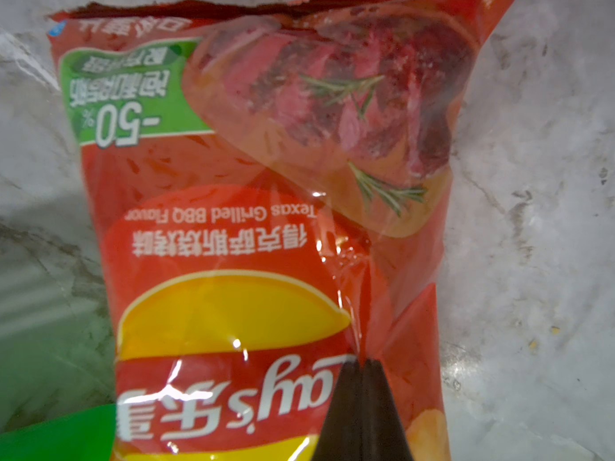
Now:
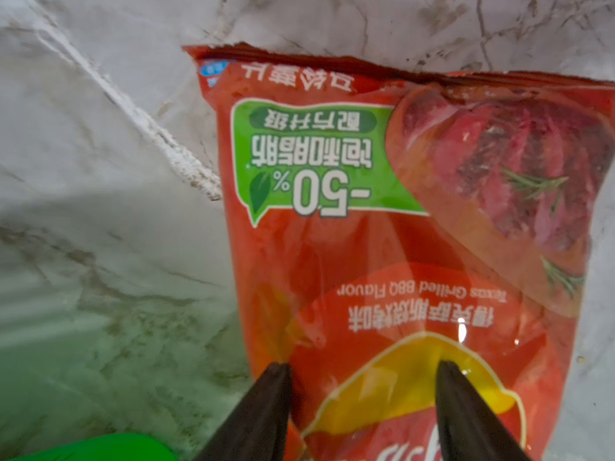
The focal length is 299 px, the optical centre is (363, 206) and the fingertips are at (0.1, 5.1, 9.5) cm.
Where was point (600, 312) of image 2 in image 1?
[571, 276]
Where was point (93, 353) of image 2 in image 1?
[88, 333]
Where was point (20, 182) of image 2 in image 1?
[18, 189]
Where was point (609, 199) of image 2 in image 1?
[563, 150]
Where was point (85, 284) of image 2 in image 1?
[75, 273]
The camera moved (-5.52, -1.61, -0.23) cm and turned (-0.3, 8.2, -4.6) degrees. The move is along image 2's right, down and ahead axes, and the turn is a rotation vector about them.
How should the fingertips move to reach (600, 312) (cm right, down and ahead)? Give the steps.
Same point in image 1: (571, 276)
Lens distortion: small
Corrected for the turn = (571, 276) rotated by (0.3, -8.2, 4.6) degrees = (507, 282)
Shift in x = 507 - 600 = -93 px
Pixels from centre = 507 - 363 = 144 px
Depth = (focal length * move right - pixels from centre * move ahead) / shift = (299 * (-5.52) - 144 * (-0.23)) / (-93) = (-1650.48 - (-33.12)) / (-93) = -1617.36 / (-93) = 17.4 cm
Right of the camera: about 13.8 cm
Down from the camera: about 5.7 cm
From the fingertips = (right, down, depth) - fingertips = (13.8, 5.7, 17.4) - (0.1, 5.1, 9.5) = (13.7, 0.6, 7.9) cm
Between the fingers? no
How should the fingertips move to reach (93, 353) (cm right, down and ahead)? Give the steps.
Same point in image 1: (88, 333)
Lens distortion: small
Corrected for the turn = (88, 333) rotated by (0.3, -8.2, 4.6) degrees = (-15, 324)
Shift in x = -15 - 93 = -108 px
Pixels from centre = -15 - 363 = -378 px
Depth = (focal length * move right - pixels from centre * move ahead) / shift = (299 * (-5.52) - (-378) * (-0.23)) / (-108) = (-1650.48 - 86.94) / (-108) = -1737.42 / (-108) = 16.1 cm
Right of the camera: about -14.6 cm
Down from the camera: about 7.4 cm
From the fingertips = (right, down, depth) - fingertips = (-14.6, 7.4, 16.1) - (0.1, 5.1, 9.5) = (-14.7, 2.3, 6.6) cm
Between the fingers? no
